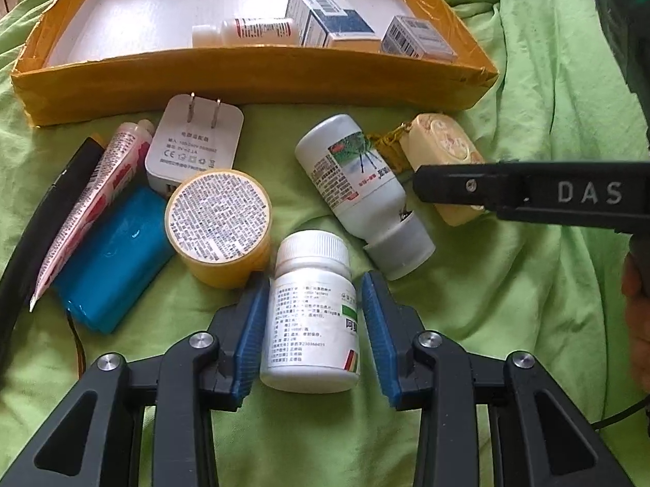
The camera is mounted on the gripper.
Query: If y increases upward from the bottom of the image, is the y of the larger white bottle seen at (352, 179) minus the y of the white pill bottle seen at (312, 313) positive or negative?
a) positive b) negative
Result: a)
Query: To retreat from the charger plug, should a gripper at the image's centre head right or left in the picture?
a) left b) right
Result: b)
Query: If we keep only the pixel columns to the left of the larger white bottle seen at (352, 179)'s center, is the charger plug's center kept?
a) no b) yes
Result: b)
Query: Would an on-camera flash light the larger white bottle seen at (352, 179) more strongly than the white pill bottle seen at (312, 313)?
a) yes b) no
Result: b)
